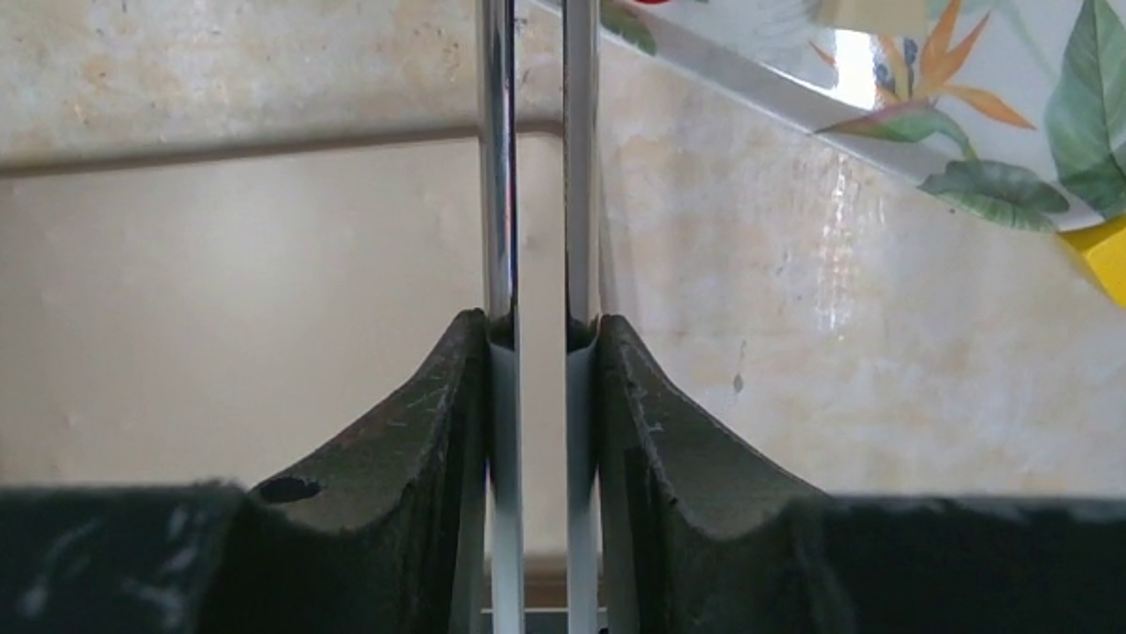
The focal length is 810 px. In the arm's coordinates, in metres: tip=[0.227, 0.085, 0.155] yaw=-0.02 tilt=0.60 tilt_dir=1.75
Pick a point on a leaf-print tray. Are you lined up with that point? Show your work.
Leaf-print tray: pixel (1048, 107)
Spot straight below the gripper: (610, 158)
Gap right in the image: about 0.142 m
Gap up in the image: about 0.023 m
Image right, in the arm's axes = (cos(yaw), sin(yaw)) = (cos(-0.02), sin(-0.02)) = (1.000, -0.020)
Image up, in the arm's axes = (-sin(yaw), cos(yaw)) = (0.020, 1.000)
Move = gap right * image right + gap up * image up = 0.142 * (1.000, -0.020) + 0.023 * (0.020, 1.000) = (0.142, 0.020) m
New position = tip + move = (0.227, 0.085) + (0.142, 0.020) = (0.369, 0.105) m
Distance to move = sqrt(0.142^2 + 0.020^2) = 0.143 m
Lined up (within 0.02 m)? 0.143 >= 0.02, so no
